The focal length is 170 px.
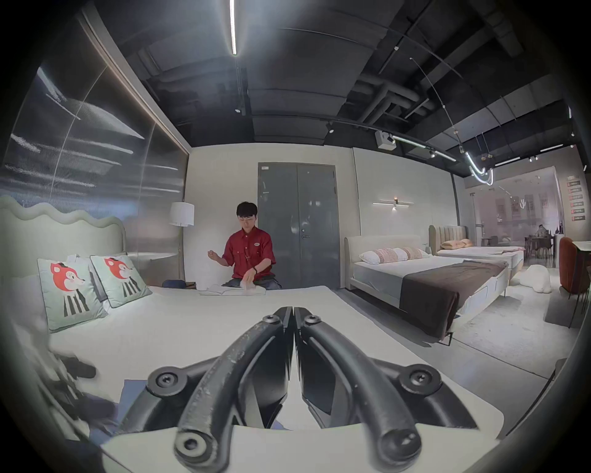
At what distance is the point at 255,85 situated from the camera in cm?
157.0

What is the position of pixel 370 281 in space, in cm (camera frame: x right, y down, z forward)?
(104.4, 62.5, 225.0)

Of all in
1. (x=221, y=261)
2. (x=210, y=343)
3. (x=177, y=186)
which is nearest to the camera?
(x=210, y=343)

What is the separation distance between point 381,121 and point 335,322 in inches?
171.55

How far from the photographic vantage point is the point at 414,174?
3394 millimetres

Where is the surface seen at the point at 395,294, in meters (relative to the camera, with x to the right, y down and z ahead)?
(1.105, 0.638, 1.664)

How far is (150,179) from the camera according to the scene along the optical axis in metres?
1.709

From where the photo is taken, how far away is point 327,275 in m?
3.060

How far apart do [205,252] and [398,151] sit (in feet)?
15.347

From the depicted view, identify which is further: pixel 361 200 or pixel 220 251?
pixel 361 200

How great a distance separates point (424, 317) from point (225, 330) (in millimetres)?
1560

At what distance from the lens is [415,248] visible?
9.391ft

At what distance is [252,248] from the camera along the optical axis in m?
1.601

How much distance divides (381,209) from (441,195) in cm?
223.8

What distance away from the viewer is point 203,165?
2.814 metres

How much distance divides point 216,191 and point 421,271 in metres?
3.301

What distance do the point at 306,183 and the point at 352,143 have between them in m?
1.415

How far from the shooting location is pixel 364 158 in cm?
322.4

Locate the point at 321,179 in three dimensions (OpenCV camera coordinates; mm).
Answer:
(492, -1070, 3112)

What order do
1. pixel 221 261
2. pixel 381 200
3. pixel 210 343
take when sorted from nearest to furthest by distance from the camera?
pixel 210 343 → pixel 221 261 → pixel 381 200

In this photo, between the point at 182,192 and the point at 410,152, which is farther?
the point at 410,152

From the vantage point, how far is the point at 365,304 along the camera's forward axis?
221.3cm

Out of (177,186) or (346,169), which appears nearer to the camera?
(177,186)
